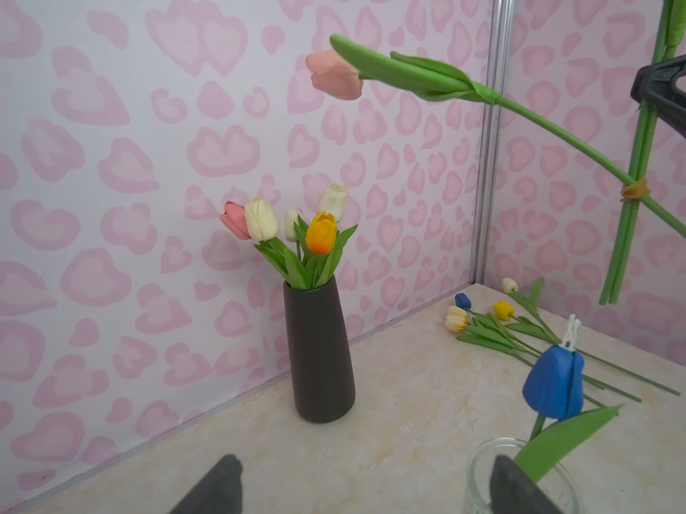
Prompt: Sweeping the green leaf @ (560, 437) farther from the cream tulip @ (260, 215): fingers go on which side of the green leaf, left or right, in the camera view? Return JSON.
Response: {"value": "left"}

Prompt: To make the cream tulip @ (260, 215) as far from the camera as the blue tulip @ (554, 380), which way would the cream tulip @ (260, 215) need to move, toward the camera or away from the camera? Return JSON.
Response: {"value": "toward the camera"}

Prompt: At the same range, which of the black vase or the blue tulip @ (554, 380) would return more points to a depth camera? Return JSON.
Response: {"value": "the black vase"}

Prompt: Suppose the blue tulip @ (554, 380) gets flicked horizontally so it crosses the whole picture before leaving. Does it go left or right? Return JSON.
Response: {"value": "left"}

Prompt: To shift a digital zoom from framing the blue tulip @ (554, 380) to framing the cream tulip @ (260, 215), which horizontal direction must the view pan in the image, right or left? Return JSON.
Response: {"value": "left"}

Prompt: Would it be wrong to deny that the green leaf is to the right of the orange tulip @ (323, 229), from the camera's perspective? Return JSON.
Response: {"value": "yes"}

